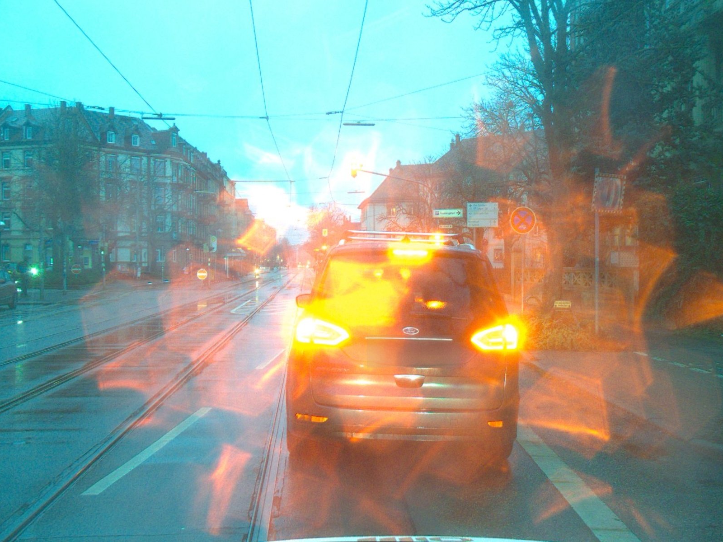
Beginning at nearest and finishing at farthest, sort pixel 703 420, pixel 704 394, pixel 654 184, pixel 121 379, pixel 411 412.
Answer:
pixel 411 412 → pixel 703 420 → pixel 704 394 → pixel 121 379 → pixel 654 184

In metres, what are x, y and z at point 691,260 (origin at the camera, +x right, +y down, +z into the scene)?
(7.34, -0.22, 16.05)

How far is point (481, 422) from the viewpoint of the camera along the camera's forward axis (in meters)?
5.12

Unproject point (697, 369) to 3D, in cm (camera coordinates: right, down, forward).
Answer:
(506, 141, 1091)

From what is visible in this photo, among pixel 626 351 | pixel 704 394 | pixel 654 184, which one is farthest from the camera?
pixel 654 184

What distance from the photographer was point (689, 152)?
19732 millimetres

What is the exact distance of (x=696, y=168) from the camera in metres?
21.3

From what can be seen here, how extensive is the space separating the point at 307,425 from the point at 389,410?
59 centimetres

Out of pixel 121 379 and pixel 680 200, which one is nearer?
pixel 121 379

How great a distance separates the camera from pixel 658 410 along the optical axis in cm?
819

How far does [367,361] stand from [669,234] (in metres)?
13.2

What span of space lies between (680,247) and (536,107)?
449cm

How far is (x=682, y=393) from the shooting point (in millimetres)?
9118

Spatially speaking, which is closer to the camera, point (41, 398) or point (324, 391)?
point (324, 391)

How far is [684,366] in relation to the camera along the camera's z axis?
11.2 meters

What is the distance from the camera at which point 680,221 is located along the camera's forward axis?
16166mm

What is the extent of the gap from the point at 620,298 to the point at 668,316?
3.03 meters

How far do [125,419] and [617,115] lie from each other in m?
18.5

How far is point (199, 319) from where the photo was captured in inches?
1835

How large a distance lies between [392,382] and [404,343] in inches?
10.8

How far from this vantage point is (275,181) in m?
38.6

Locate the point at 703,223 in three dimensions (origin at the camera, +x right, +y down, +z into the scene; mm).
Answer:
(7563, -1001, 15986)

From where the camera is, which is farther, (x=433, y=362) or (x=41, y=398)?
(x=41, y=398)
